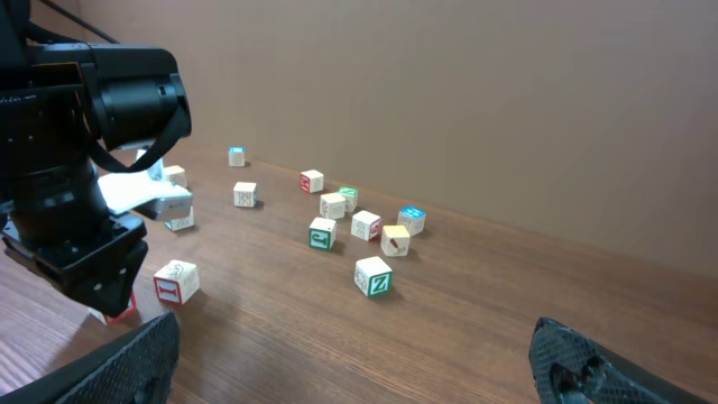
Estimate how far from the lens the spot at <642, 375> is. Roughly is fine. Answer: 6 centimeters.
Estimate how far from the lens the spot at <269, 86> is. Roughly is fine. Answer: 71 centimeters.
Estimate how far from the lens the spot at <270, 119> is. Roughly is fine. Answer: 73 centimeters.
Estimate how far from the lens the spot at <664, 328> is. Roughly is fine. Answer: 40 centimeters.
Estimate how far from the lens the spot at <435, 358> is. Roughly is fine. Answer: 33 centimeters.
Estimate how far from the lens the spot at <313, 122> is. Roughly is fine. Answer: 69 centimeters.
